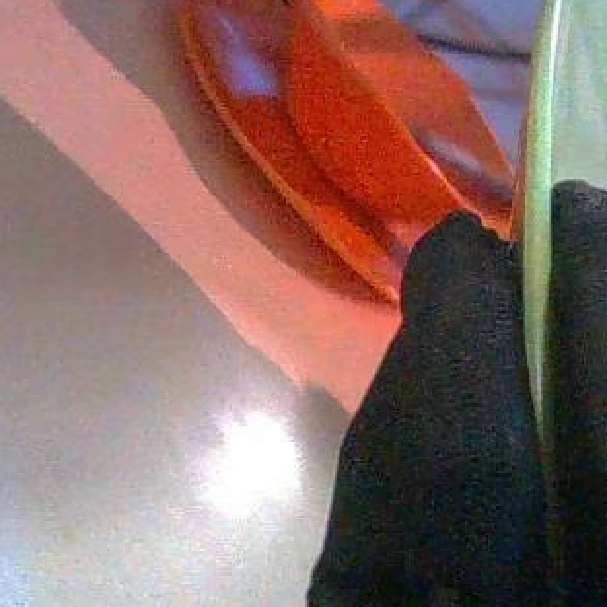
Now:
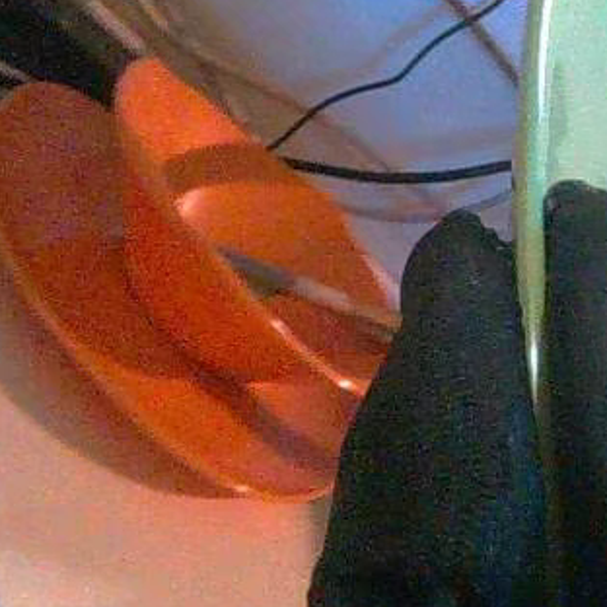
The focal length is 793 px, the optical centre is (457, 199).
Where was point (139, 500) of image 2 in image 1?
[313, 296]
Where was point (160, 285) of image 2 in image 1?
[325, 125]
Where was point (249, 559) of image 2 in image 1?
hidden
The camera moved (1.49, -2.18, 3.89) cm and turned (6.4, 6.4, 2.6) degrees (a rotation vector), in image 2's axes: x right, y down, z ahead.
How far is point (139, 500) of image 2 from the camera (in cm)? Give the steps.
Match in image 1: (313, 296)
Lens distortion: small
Without the rotation = (313, 296) rotated by (-6.4, -6.4, -2.6) degrees = (222, 400)
Parallax in y = 400 - 500 = -100 px
Pixels from centre = 400 - 199 = 201 px
Depth = (focal length · move down - pixels from centre · move ahead) / parallax = (793 · (-2.18) - 201 · 3.89) / (-100) = (-1728.74 - 781.89) / (-100) = -2510.63 / (-100) = 25.1 cm
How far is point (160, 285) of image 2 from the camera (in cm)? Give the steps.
Match in image 1: (325, 125)
Lens distortion: small
Without the rotation = (325, 125) rotated by (-6.4, -6.4, -2.6) degrees = (231, 221)
Parallax in x = 231 - 160 = 71 px
Pixels from centre = 231 - 457 = -226 px
Depth = (focal length · move right - pixels from centre · move ahead) / parallax = (793 · 1.49 - (-226) · 3.89) / 71 = (1181.57 - (-879.14)) / 71 = 2060.71 / 71 = 29.0 cm
